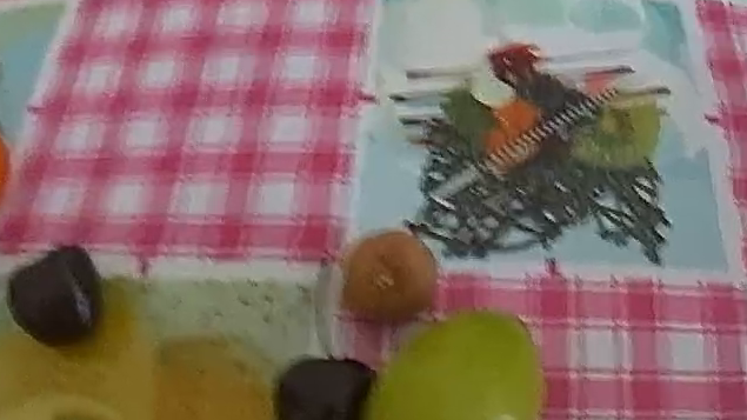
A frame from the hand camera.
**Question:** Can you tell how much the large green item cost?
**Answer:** No, I can't tell its price from a photo.

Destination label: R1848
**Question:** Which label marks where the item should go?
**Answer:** The item should go to the place labelled R1848.

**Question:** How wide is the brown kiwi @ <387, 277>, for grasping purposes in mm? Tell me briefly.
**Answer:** roughly 27 mm

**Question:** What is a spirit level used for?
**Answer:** A spirit level is used to check whether a surface is perfectly horizontal or vertical.

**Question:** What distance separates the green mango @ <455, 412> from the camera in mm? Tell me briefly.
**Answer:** 164 mm or so.

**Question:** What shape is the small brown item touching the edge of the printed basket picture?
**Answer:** It is roundish, almost like a ball.

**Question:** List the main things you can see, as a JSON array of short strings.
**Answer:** ["green rounded item", "brown round item", "two dark items", "patterned cloth with pink checks and printed pictures"]

